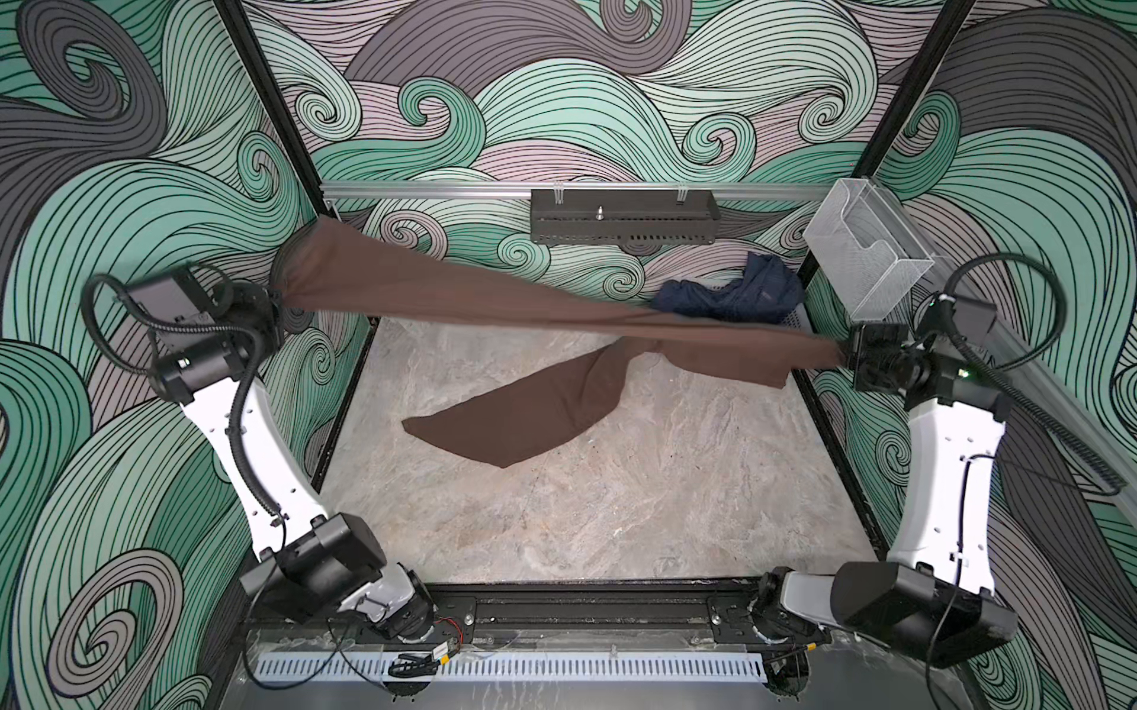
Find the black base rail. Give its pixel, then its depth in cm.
(459, 604), 75.7 cm
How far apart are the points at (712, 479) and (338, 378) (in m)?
0.932
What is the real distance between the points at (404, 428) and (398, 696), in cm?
49.3
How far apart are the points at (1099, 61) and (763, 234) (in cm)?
58.1
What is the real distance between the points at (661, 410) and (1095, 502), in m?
0.667
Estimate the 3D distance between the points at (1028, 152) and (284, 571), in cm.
107.2
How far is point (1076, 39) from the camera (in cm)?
58.0
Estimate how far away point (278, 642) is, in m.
0.726
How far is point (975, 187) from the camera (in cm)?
71.2
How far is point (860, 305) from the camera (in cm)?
83.2
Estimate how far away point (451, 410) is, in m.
1.036
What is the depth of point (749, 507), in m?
0.892
